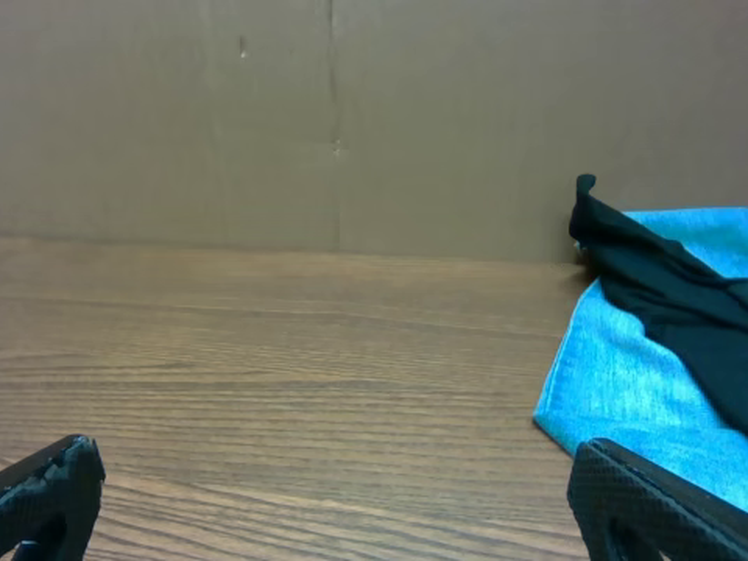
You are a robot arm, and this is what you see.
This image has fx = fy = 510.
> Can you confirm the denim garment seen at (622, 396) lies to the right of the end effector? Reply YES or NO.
YES
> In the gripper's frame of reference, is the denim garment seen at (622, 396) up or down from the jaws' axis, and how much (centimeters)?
down: 16.2 cm
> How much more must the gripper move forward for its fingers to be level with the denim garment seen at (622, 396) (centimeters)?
23.0 cm
